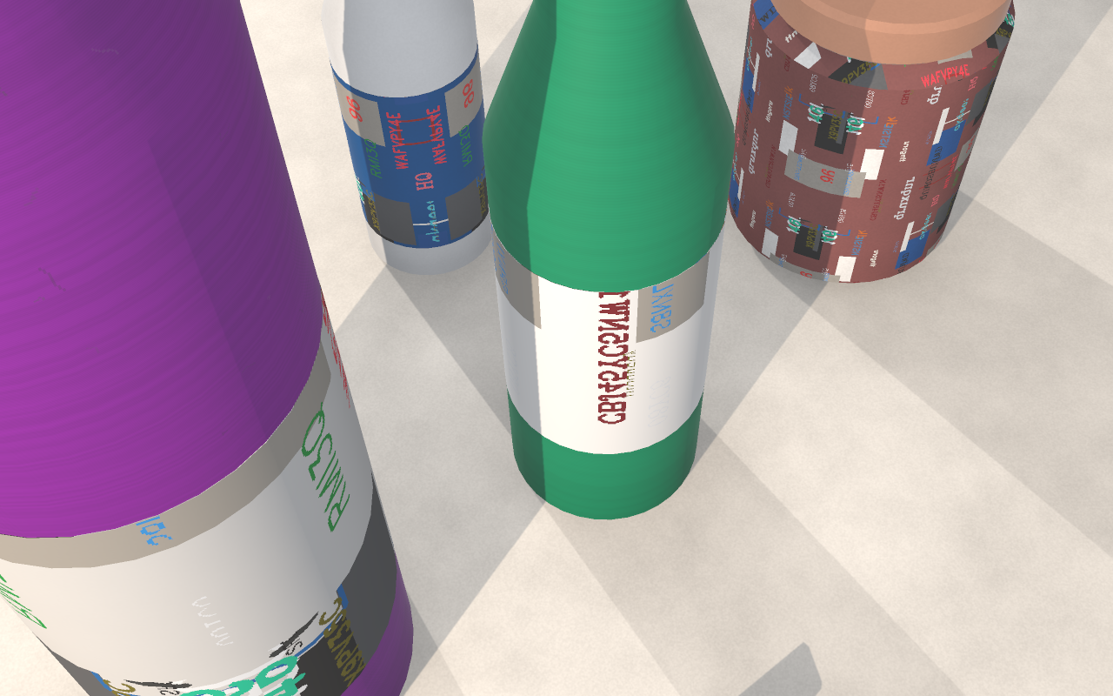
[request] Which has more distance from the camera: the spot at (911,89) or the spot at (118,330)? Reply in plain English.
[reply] That's the spot at (911,89).
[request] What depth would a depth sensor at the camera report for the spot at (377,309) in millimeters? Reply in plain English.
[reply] 447 millimetres.
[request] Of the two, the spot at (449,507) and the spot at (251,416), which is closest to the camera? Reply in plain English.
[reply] The spot at (251,416) is the nearer one.
